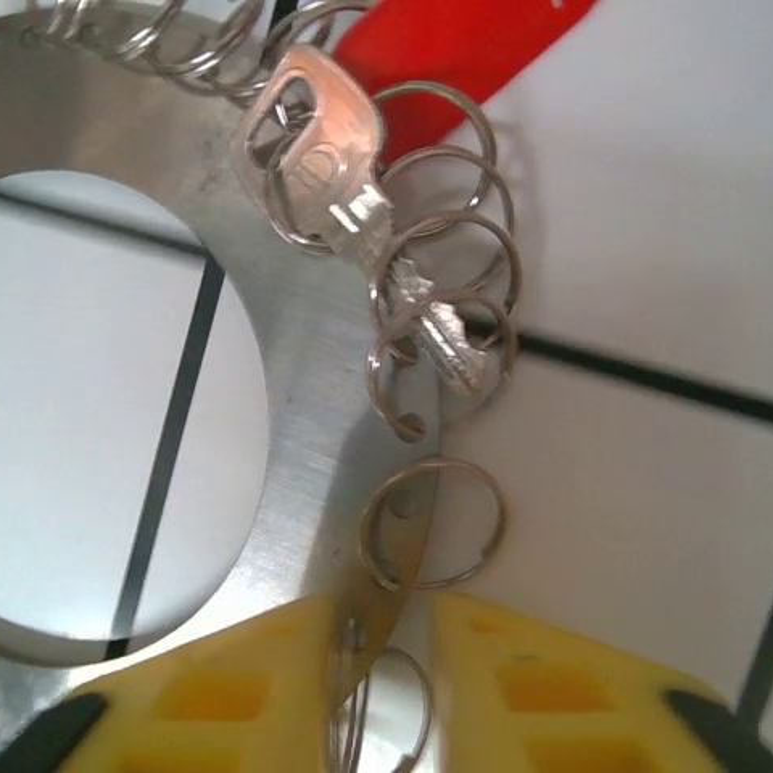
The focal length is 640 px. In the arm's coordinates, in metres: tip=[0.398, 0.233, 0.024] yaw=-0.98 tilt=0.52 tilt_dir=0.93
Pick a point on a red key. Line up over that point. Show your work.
Red key: at (462, 44)
Going straight down, the gripper lands at: (391, 610)
Offset right in the image ≈ 0.014 m
Offset up in the image ≈ 0.085 m
Image right, in the arm's axes = (cos(yaw), sin(yaw)) = (cos(-0.98), sin(-0.98)) = (0.557, -0.830)
Image up, in the arm's axes = (-sin(yaw), cos(yaw)) = (0.830, 0.557)
Move = offset right · image right + offset up · image up = 0.014 · (0.557, -0.830) + 0.085 · (0.830, 0.557) = (0.078, 0.036) m
New position = tip + move = (0.398, 0.233) + (0.078, 0.036) = (0.476, 0.269) m
Distance to move = √(0.078² + 0.036²) = 0.086 m
Lined up to begin with (within 0.02 m)? 0.086 ≥ 0.02, so no
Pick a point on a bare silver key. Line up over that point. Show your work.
Bare silver key: at (327, 186)
Going straight down, the gripper lands at: (391, 610)
Offset right in the image ≈ -0.006 m
Offset up in the image ≈ 0.064 m
Image right, in the arm's axes = (cos(yaw), sin(yaw)) = (cos(-0.98), sin(-0.98)) = (0.557, -0.830)
Image up, in the arm's axes = (-sin(yaw), cos(yaw)) = (0.830, 0.557)
Move = offset right · image right + offset up · image up = -0.006 · (0.557, -0.830) + 0.064 · (0.830, 0.557) = (0.050, 0.041) m
New position = tip + move = (0.398, 0.233) + (0.050, 0.041) = (0.448, 0.274) m
Distance to move = √(0.050² + 0.041²) = 0.065 m
Lined up to begin with (within 0.02 m)? 0.065 ≥ 0.02, so no
